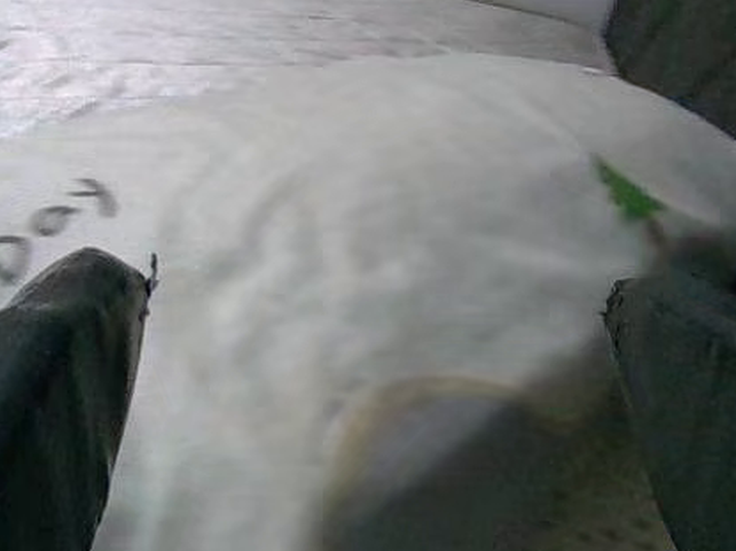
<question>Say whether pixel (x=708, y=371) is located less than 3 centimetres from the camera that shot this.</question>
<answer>Nope.</answer>
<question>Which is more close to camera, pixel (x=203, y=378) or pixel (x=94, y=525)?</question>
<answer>Pixel (x=94, y=525).</answer>
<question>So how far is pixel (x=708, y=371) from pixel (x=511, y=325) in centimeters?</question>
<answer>20.9 centimetres.</answer>
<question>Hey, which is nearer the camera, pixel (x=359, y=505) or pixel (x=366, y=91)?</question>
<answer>Pixel (x=359, y=505).</answer>
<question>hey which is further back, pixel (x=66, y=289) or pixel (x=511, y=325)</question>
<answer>Pixel (x=511, y=325).</answer>
